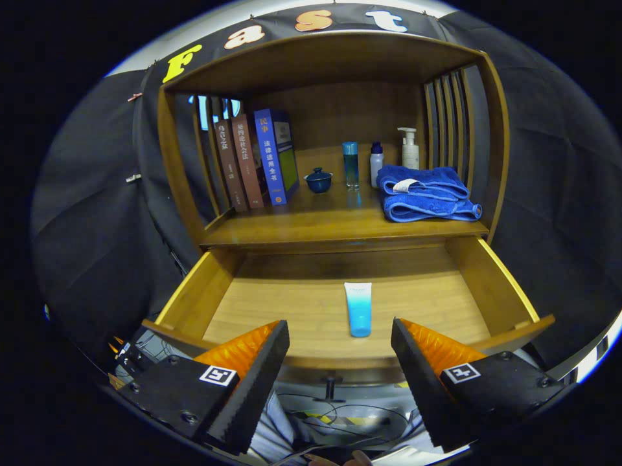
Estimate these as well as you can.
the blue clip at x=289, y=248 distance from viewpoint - can't see any blue clip
pixel of the lidded cup - x=318, y=180
spatial distance the surface at x=353, y=140 to the surface at x=385, y=114 - 5.3 inches
